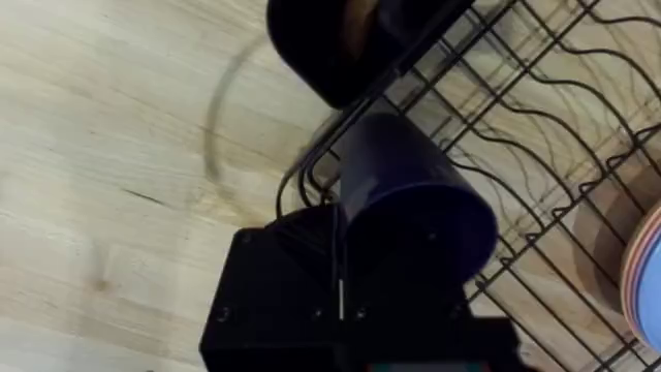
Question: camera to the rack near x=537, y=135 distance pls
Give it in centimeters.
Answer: From where the picture was taken, the rack near x=537, y=135 is about 30.1 centimetres away.

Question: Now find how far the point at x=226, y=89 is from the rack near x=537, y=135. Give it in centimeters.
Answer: The vector from the rack near x=537, y=135 to the point at x=226, y=89 has a length of 24.3 centimetres.

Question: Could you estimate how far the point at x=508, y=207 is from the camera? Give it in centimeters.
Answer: The camera sees the point at x=508, y=207 at a depth of 31.5 centimetres.

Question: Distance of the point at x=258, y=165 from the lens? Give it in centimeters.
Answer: The point at x=258, y=165 appears at a camera distance of 28.8 centimetres.

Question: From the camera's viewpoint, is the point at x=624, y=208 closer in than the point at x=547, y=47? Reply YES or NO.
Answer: NO

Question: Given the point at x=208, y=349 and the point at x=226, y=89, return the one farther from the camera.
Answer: Between the point at x=208, y=349 and the point at x=226, y=89, the greater distance from the camera belongs to the point at x=226, y=89.

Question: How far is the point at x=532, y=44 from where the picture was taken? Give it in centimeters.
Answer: From the look of it, the point at x=532, y=44 is 28.2 centimetres from the camera.

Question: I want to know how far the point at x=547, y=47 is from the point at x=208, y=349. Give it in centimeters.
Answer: As the crow flies, the point at x=547, y=47 to the point at x=208, y=349 is 28.5 centimetres.

